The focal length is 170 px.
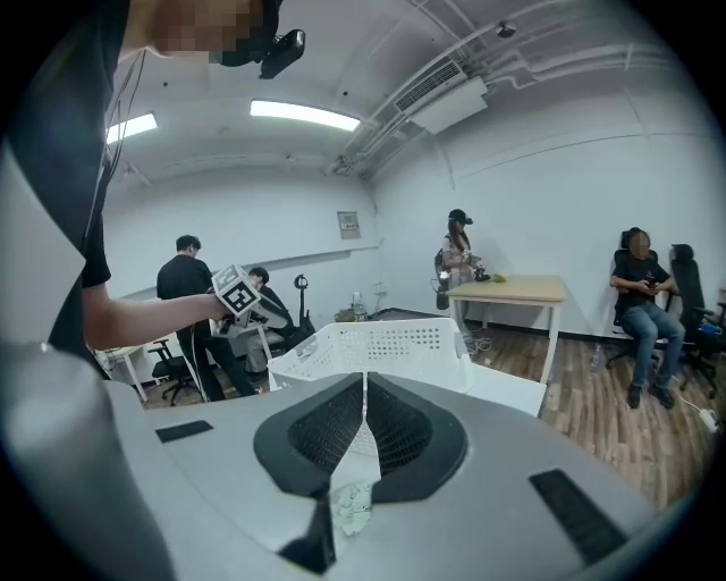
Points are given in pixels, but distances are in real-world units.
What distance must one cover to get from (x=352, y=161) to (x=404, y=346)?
3374 millimetres

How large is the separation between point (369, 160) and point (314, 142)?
1186mm

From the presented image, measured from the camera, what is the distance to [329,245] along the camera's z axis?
304.7 cm

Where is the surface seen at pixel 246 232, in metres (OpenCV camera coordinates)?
(-1.803, -0.909, 2.275)

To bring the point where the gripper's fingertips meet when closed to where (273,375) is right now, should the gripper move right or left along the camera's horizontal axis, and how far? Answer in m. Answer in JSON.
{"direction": "left", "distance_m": 0.163}

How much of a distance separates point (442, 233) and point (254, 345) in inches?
118.01

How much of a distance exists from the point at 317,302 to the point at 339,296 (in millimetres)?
456

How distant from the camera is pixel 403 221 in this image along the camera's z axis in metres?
2.991

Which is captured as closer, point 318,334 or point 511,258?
point 318,334

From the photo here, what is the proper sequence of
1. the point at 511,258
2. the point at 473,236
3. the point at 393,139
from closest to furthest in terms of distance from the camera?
the point at 511,258, the point at 473,236, the point at 393,139

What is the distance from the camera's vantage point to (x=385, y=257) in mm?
3563

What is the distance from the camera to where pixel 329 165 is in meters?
2.620

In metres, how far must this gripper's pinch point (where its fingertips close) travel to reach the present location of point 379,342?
0.376

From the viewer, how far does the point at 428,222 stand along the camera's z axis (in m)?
2.588

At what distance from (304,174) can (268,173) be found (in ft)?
2.109

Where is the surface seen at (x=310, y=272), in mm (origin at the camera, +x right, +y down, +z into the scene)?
(-947, -321, 2947)

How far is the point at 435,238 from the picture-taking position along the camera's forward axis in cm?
256.3

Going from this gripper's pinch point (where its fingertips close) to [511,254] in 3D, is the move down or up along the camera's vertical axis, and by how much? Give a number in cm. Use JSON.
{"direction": "up", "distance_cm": 49.9}

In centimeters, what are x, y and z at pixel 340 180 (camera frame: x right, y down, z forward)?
(-46.0, -218.8, 306.6)

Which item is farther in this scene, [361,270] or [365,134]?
[361,270]

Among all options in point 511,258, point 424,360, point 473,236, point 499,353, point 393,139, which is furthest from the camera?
point 393,139

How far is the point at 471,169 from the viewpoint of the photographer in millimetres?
1797

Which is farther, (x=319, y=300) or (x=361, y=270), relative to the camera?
(x=361, y=270)

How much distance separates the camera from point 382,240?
11.526 feet

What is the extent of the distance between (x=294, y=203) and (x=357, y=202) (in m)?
1.294

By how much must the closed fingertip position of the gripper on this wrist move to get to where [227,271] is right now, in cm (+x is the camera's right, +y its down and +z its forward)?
(-27.4, -9.3, 19.2)

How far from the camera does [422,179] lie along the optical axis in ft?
8.020
